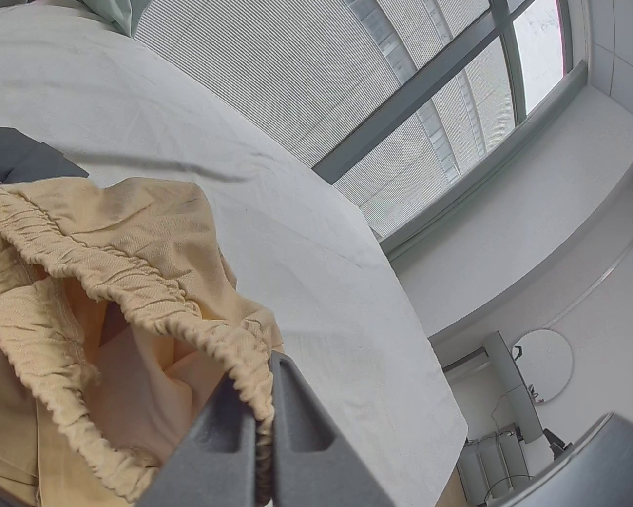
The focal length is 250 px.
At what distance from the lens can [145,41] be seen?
62.6cm

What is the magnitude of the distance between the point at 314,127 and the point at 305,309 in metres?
1.160

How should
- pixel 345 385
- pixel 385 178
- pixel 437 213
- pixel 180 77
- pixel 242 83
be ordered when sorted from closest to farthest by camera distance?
1. pixel 345 385
2. pixel 180 77
3. pixel 242 83
4. pixel 385 178
5. pixel 437 213

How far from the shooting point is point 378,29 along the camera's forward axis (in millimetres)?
997

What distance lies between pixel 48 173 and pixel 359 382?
1.967ft

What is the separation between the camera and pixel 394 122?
4.447 ft

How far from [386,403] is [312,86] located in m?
1.317

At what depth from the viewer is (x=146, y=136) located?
360 millimetres

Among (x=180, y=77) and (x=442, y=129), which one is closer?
(x=180, y=77)

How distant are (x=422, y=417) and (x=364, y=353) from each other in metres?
0.307

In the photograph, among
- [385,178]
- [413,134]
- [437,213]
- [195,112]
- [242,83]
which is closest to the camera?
[195,112]

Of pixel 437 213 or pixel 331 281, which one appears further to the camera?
pixel 437 213

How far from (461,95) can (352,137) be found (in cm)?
82.9

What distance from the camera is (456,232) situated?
2057 mm

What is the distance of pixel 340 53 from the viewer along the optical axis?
1.038m

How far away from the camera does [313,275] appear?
601 millimetres

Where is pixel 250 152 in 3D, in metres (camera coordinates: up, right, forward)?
(0.327, -0.206, 0.758)

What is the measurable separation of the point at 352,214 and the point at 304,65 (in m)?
0.824

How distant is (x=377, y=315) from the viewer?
80.4 cm

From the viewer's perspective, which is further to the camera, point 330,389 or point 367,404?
point 367,404

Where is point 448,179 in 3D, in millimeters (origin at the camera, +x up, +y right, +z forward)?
(584, 1128, 2013)

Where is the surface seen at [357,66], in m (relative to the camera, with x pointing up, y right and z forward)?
(0.951, 0.262, 1.125)

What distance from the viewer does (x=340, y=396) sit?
16.90 inches
